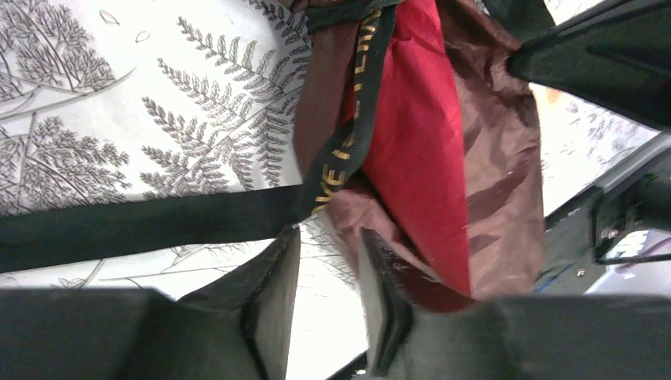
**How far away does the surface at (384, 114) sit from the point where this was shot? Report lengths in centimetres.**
Roughly 14.0 centimetres from the viewpoint.

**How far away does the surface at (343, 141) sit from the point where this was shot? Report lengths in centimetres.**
Roughly 12.9 centimetres from the viewpoint.

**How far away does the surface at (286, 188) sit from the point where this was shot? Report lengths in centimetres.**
Roughly 18.0 centimetres from the viewpoint.

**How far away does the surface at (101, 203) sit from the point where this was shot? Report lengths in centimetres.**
Roughly 14.4 centimetres from the viewpoint.

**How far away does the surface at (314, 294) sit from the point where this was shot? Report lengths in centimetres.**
Roughly 20.9 centimetres from the viewpoint.

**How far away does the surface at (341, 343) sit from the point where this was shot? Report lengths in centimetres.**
Roughly 22.8 centimetres from the viewpoint.

